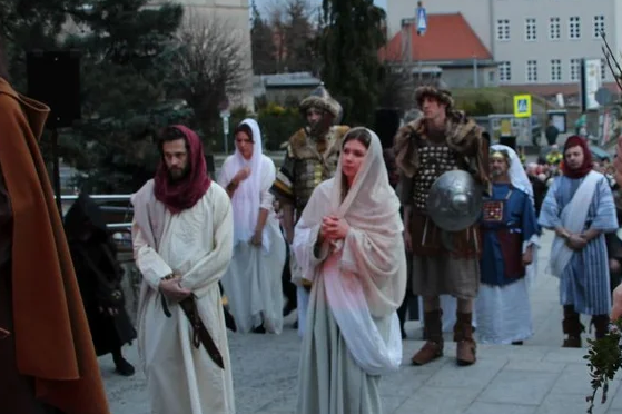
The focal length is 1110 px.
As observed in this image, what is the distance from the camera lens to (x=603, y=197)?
32.0 ft

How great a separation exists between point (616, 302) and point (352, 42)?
29.0 metres

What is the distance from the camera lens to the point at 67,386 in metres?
4.62

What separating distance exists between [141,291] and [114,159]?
50.5 ft

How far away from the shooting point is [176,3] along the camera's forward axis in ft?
81.0

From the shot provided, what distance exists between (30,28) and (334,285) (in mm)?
14209

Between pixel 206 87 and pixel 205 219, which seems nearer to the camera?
pixel 205 219

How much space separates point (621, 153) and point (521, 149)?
3509cm

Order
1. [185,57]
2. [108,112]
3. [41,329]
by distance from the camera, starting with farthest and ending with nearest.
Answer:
[185,57], [108,112], [41,329]

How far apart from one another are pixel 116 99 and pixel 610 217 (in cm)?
1182

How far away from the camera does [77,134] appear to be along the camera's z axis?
2086 centimetres

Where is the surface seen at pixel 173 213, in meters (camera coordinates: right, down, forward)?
(-0.80, 0.03, 6.59)

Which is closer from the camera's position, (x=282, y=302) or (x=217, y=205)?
(x=217, y=205)

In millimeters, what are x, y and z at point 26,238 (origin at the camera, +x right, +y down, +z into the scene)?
(-1120, 123, 4501)

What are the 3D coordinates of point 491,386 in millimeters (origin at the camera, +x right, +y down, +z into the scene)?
(1354, 1351, 8289)

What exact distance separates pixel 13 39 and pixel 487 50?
64352mm

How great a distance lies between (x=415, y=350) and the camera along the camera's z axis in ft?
31.8

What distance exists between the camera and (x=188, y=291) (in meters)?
6.38

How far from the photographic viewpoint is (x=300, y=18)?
255ft

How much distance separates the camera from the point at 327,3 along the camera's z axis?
31.4m

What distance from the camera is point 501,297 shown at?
10.1m

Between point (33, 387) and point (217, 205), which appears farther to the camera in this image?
point (217, 205)

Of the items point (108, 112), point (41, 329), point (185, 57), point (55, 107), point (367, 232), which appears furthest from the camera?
point (185, 57)
